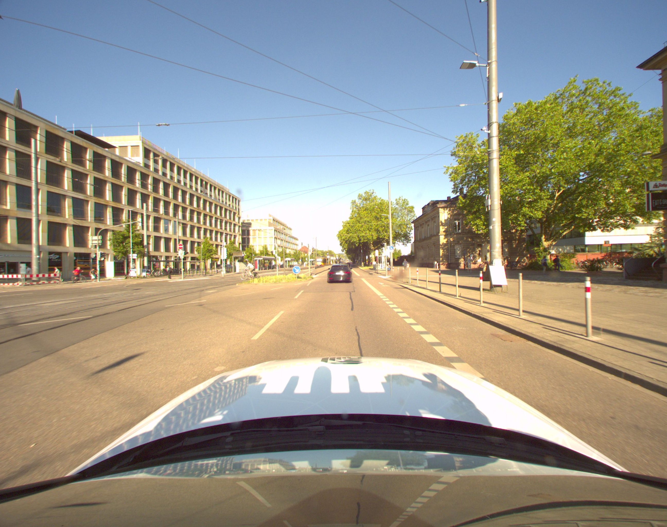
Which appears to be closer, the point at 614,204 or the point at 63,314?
the point at 63,314

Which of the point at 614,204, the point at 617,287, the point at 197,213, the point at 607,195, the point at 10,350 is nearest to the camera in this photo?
the point at 10,350

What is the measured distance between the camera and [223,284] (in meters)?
19.0

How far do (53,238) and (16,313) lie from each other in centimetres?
3428

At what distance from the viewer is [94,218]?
3636cm

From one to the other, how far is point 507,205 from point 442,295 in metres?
23.0

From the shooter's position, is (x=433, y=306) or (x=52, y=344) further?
(x=433, y=306)

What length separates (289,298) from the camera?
1099 cm

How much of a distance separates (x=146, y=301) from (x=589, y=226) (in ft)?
159

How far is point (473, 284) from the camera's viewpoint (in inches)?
571

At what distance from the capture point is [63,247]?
32284 mm

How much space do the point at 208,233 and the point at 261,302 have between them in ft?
211

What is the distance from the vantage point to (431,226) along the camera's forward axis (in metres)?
43.0

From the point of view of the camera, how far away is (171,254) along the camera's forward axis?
51.7 m

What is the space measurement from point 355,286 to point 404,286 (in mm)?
3135

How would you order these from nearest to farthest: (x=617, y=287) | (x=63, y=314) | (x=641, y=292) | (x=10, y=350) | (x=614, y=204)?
(x=10, y=350) → (x=63, y=314) → (x=641, y=292) → (x=617, y=287) → (x=614, y=204)

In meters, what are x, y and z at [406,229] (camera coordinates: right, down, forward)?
(16.51, -7.86, 60.56)

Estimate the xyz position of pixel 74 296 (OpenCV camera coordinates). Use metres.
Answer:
(-13.97, 1.81, 13.23)

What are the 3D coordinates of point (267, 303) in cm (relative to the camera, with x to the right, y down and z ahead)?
(-278, 159, 976)

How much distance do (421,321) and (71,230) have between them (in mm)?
46666

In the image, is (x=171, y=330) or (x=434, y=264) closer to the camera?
(x=171, y=330)

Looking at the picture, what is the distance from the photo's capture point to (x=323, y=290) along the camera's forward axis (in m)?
14.0

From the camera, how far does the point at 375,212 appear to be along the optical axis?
56.3 metres
